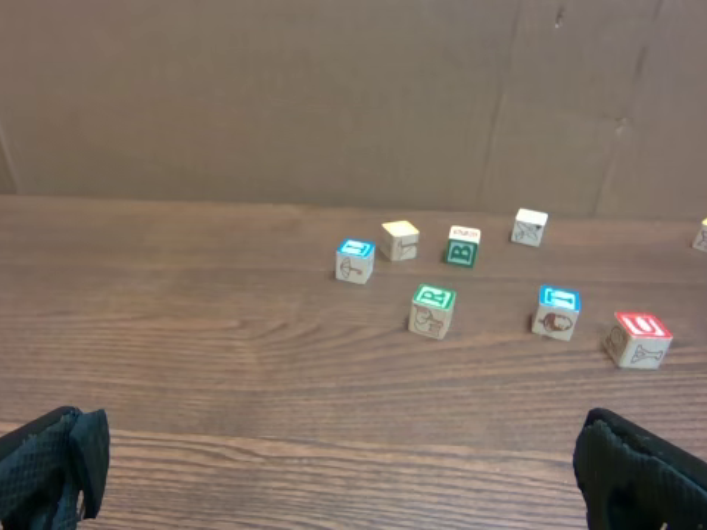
In the comparison between the surface at 69,460 and the surface at 165,25, the closer to the camera is the surface at 69,460.
When the brown board seen at 290,89 and the surface at 254,342 are compared by distance to the camera, the closer is the surface at 254,342.
The surface at 678,206 sits 0.631m from the camera.
The z-distance from the camera to the surface at 386,365 is 0.359m.
A string stretched from the brown board seen at 290,89 to the surface at 386,365 would measure 0.365m.
